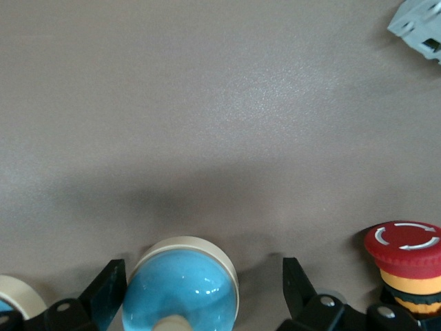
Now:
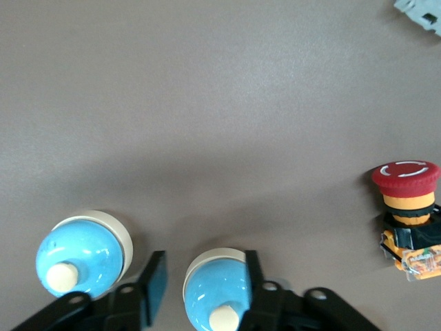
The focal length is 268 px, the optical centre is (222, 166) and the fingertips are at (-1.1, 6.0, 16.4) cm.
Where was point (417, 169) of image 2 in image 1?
[425, 240]
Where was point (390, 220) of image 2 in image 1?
[388, 300]
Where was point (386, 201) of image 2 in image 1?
[384, 277]
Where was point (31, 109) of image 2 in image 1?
out of view
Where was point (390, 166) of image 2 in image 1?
[387, 229]
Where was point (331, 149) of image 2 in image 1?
[312, 203]
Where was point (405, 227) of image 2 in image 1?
[412, 316]
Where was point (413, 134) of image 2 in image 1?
[416, 187]
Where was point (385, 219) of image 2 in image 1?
[382, 298]
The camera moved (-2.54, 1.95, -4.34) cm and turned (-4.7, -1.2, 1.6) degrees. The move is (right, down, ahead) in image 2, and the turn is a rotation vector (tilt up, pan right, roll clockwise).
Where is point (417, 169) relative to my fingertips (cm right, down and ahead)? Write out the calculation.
Same point in image 1: (425, 240)
Lens distortion: small
With the camera's turn undone = (425, 240) rotated by (4.7, 1.2, -1.6) degrees = (432, 212)
Parallax in y = 212 - 169 = 43 px
Pixels from centre = 212 - 166 = 46 px
Depth = (focal length * move down - pixels from centre * move ahead) / parallax = (268 * 1.95 - 46 * (-4.34)) / 43 = (522.6 - (-199.64)) / 43 = 722.24 / 43 = 16.8 cm
Right of the camera: about 12.5 cm
Down from the camera: about 0.2 cm
From the fingertips = (right, down, depth) - fingertips = (12.5, 0.2, 16.8) - (-1.1, 6.0, 16.4) = (13.6, -5.8, 0.4) cm
Between the fingers? no
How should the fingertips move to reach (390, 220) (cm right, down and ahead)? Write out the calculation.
Same point in image 1: (388, 300)
Lens distortion: small
With the camera's turn undone = (388, 300) rotated by (4.7, 1.2, -1.6) degrees = (393, 271)
Parallax in y = 271 - 220 = 51 px
Pixels from centre = 271 - 166 = 105 px
Depth = (focal length * move down - pixels from centre * move ahead) / parallax = (268 * 1.95 - 105 * (-4.34)) / 51 = (522.6 - (-455.7)) / 51 = 978.3 / 51 = 19.2 cm
Right of the camera: about 12.2 cm
Down from the camera: about 3.9 cm
From the fingertips = (right, down, depth) - fingertips = (12.2, 3.9, 19.2) - (-1.1, 6.0, 16.4) = (13.3, -2.1, 2.8) cm
Between the fingers? no
